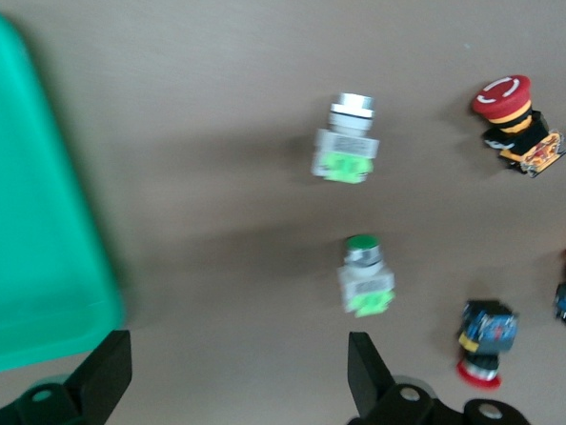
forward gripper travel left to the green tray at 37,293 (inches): 5.8
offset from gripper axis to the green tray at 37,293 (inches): left by 7.3 and down by 1.2
